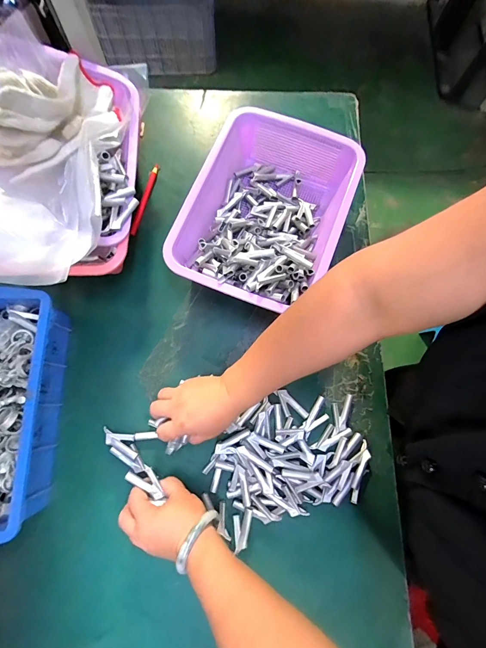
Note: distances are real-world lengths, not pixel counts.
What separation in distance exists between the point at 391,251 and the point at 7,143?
438 millimetres

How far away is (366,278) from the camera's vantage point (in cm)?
27.0

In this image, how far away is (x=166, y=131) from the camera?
57.4 cm

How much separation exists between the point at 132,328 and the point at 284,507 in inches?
13.15

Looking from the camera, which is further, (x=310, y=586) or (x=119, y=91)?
(x=119, y=91)

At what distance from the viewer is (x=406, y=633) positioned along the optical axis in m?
0.396

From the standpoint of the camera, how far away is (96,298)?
50.3cm

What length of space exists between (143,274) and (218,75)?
1425 mm

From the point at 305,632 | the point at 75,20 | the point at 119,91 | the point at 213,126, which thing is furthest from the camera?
the point at 213,126

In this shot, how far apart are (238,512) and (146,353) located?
10.21 inches

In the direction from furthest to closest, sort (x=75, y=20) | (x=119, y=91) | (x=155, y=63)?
(x=155, y=63), (x=119, y=91), (x=75, y=20)

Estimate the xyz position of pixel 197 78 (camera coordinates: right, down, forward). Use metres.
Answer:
(-0.206, -1.111, 1.450)

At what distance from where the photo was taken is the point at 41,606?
401 mm

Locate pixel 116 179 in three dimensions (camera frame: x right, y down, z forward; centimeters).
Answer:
(-16.3, -18.6, 41.1)

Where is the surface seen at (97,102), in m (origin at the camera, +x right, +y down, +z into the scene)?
(-0.205, -0.313, 0.452)

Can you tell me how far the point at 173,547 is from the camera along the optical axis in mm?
351

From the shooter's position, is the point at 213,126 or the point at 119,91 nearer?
the point at 119,91

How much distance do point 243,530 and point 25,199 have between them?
19.76 inches

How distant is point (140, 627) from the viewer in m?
0.397

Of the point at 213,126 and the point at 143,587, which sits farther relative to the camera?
the point at 213,126

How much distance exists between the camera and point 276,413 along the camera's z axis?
458 mm

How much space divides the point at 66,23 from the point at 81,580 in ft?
2.316

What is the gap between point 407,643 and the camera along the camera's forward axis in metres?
0.392
